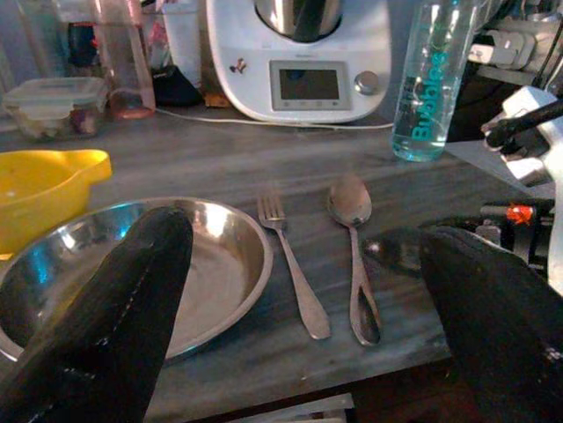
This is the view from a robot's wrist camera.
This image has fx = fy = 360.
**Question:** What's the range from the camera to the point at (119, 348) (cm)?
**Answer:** 6.0

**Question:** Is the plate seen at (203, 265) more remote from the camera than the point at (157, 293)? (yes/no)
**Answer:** Yes

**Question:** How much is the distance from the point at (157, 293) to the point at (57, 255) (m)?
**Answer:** 0.203

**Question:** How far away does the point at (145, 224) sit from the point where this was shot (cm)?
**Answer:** 8.3

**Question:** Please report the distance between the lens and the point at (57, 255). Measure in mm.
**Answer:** 233

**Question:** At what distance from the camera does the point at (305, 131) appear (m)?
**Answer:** 0.551

